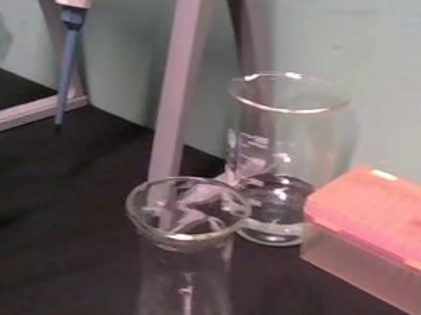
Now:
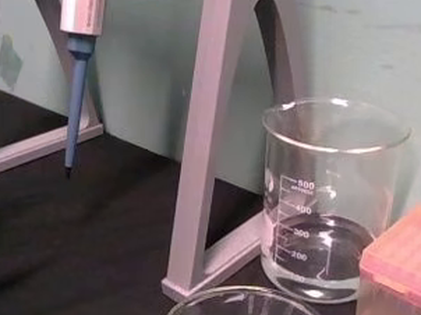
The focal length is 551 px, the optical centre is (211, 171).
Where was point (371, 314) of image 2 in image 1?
[313, 253]
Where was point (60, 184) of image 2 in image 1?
[48, 146]
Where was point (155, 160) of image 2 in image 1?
[134, 129]
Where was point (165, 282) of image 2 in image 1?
hidden
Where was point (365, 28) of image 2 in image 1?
[319, 13]
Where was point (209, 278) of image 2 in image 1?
hidden
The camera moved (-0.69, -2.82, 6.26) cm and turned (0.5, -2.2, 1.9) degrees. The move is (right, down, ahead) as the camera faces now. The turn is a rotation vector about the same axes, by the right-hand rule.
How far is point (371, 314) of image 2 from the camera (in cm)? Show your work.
Match in image 1: (313, 253)
Lens distortion: small
Corrected for the turn = (313, 253) rotated by (-0.5, 2.2, -1.9) degrees = (338, 255)
Shift in y = 255 − 314 = -59 px
Pixels from centre = 255 − 171 = 84 px
Depth = (focal length × move down − pixels from centre × move ahead) ÷ shift = (551 × (-2.82) − 84 × 6.26) ÷ (-59) = (-1553.82 − 525.84) ÷ (-59) = -2079.66 ÷ (-59) = 35.2 cm
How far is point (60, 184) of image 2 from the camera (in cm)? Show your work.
Match in image 1: (48, 146)
Lens distortion: small
Corrected for the turn = (48, 146) rotated by (-0.5, 2.2, -1.9) degrees = (70, 156)
Shift in y = 156 − 184 = -28 px
Pixels from centre = 156 − 171 = -15 px
Depth = (focal length × move down − pixels from centre × move ahead) ÷ shift = (551 × (-2.82) − (-15) × 6.26) ÷ (-28) = (-1553.82 − (-93.9)) ÷ (-28) = -1459.92 ÷ (-28) = 52.1 cm
